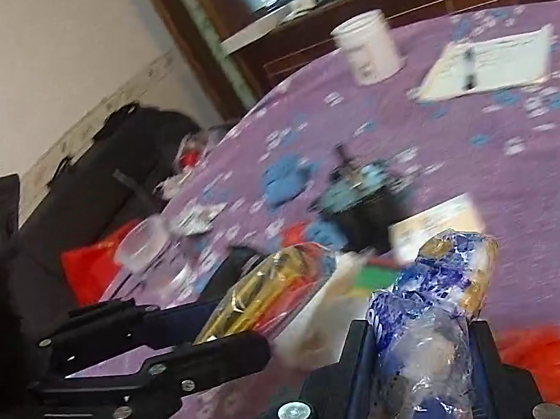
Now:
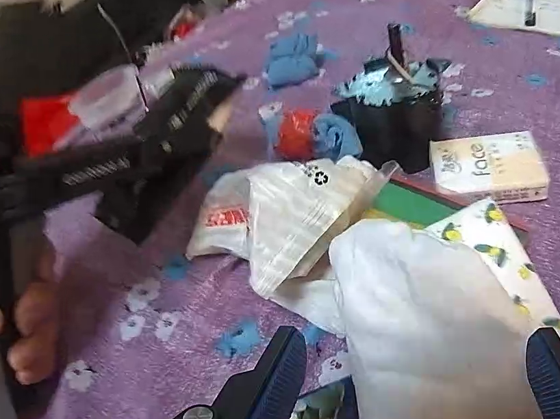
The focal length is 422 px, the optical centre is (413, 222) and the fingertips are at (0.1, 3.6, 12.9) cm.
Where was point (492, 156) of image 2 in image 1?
[437, 224]
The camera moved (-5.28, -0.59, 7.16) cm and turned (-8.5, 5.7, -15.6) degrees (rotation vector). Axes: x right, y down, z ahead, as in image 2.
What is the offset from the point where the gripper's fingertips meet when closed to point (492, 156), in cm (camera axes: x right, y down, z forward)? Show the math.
Match in image 1: (437, 224)
Lens distortion: small
Corrected for the turn = (437, 224) rotated by (8.5, -5.7, 15.6) degrees = (403, 162)
Shift in x = 403 - 492 = -89 px
Pixels from centre = 403 - 413 = -10 px
Depth = (focal length · move right - pixels from centre · move ahead) / shift = (422 · (-5.28) - (-10) · 7.16) / (-89) = (-2228.16 - (-71.6)) / (-89) = -2156.56 / (-89) = 24.2 cm
Right of the camera = (x - centre x) · depth / focal length = (492 - 413) · 24.2 / 422 = 4.5 cm
Down from the camera = (y - centre y) · depth / focal length = (156 - 222) · 24.2 / 422 = -3.8 cm
Offset = (right, down, depth) - fingertips = (4.5, -3.8, 24.2) - (0.1, 3.6, 12.9) = (4.4, -7.4, 11.3) cm
Is that point where the fingertips would close? no
